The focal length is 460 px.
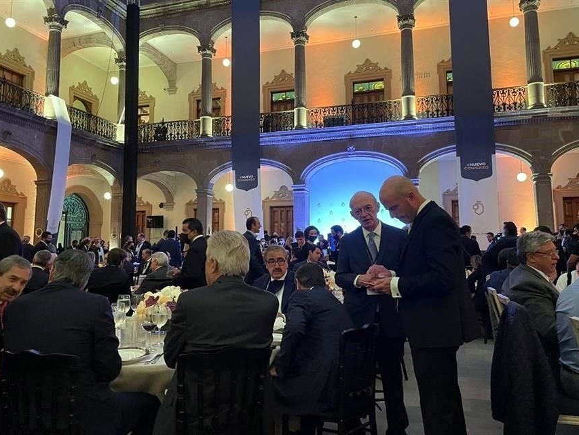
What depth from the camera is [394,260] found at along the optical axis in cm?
318

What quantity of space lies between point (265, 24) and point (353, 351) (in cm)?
1424

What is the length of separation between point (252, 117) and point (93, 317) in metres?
10.3

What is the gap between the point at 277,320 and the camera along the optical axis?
3.41 meters

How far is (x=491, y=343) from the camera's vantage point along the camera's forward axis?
21.5ft

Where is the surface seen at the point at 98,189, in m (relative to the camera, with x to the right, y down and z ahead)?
(-7.18, -1.03, 17.15)

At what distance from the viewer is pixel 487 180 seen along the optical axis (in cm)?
1067

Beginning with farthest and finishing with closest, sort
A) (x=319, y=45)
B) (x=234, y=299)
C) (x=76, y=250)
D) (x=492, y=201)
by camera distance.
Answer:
(x=319, y=45) → (x=492, y=201) → (x=76, y=250) → (x=234, y=299)

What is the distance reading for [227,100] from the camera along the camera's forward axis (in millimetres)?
16799

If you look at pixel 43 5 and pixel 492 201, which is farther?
pixel 43 5

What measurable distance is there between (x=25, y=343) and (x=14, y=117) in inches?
440

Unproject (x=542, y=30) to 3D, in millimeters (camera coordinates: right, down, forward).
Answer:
(7614, -5628, 14050)

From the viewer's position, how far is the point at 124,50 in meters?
15.4

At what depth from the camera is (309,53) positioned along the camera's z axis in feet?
52.8

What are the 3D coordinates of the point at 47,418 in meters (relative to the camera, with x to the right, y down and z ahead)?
(-1.09, 0.90, 2.06)

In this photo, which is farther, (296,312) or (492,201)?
(492,201)

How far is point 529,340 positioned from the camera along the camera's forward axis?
7.86 feet

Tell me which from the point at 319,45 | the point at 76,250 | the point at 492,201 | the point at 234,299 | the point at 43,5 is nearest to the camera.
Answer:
the point at 234,299

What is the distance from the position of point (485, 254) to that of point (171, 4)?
43.6ft

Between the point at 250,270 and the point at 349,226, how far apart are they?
971 cm

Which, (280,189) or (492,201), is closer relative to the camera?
(492,201)

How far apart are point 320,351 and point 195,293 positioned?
1022 millimetres

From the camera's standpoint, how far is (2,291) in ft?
8.83
